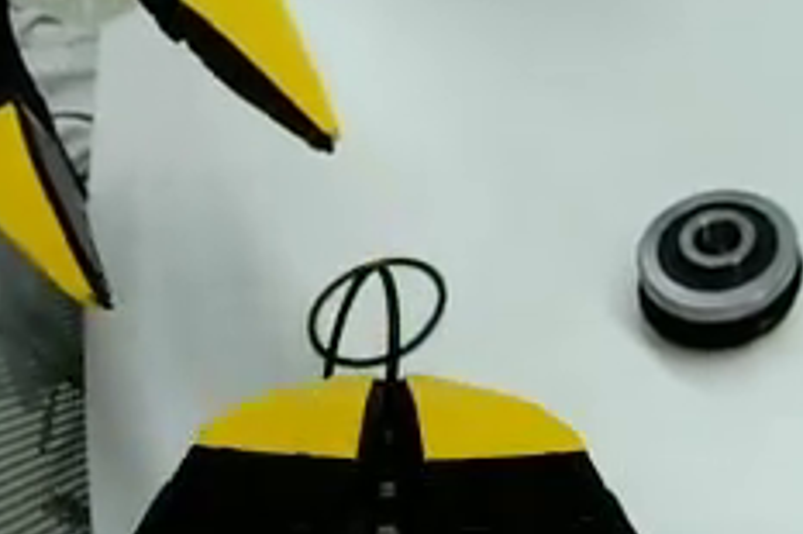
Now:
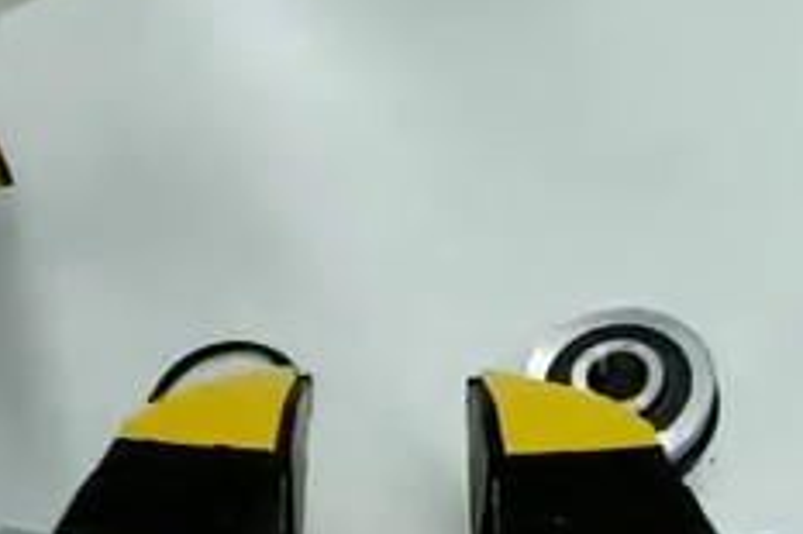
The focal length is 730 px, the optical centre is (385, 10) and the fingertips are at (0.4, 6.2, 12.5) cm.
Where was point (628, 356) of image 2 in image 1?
[727, 224]
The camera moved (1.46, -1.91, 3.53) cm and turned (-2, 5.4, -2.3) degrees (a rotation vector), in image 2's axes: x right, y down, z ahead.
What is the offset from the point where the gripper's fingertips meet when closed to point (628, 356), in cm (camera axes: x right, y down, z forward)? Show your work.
Match in image 1: (727, 224)
Lens distortion: too large to triangulate
Estimated depth ≈ 13.5 cm
Right of the camera ≈ 5.1 cm
Down from the camera ≈ 7.3 cm
From the fingertips = (right, down, depth) − fingertips = (5.1, 7.3, 13.5) − (0.4, 6.2, 12.5) = (4.7, 1.1, 1.0) cm
Between the fingers? maybe
